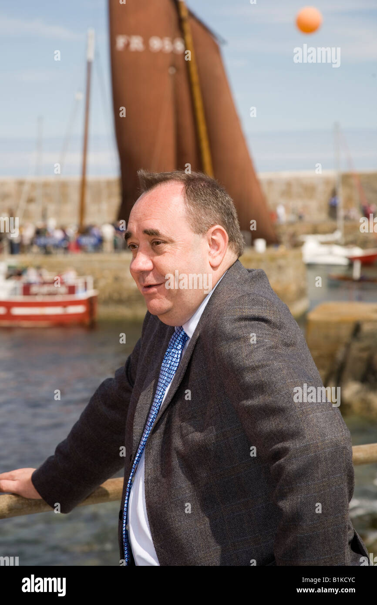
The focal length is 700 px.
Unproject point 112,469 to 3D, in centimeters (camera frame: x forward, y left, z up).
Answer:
(211, 23, -50)

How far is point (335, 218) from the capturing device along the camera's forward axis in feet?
178

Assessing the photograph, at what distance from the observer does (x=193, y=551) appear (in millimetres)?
1512

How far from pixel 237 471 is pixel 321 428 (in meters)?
0.24

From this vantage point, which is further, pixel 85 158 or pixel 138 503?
pixel 85 158

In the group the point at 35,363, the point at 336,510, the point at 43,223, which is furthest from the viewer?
the point at 43,223

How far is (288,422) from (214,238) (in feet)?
1.60

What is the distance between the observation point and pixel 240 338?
4.62 feet

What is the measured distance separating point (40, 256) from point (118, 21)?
887 cm

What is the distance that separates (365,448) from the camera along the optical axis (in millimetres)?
2156

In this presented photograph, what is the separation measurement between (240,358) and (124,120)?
23.7 metres

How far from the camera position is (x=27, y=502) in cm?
206

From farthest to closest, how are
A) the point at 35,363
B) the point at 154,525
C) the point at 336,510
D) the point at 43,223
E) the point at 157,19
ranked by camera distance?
the point at 43,223
the point at 157,19
the point at 35,363
the point at 154,525
the point at 336,510

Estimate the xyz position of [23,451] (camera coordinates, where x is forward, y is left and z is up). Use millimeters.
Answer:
(12570, 2956, -2675)

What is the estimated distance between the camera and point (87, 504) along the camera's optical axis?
6.98 ft

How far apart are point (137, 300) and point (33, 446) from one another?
1181 centimetres

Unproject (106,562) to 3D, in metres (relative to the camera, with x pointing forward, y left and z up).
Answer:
(8.75, 1.03, -3.24)

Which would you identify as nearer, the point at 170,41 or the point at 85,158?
the point at 170,41

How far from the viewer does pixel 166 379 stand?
1661 millimetres

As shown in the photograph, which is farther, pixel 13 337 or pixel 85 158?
pixel 85 158

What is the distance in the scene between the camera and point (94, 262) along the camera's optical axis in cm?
2472

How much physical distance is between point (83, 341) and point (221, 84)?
10.4 meters

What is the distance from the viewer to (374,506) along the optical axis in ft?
30.9
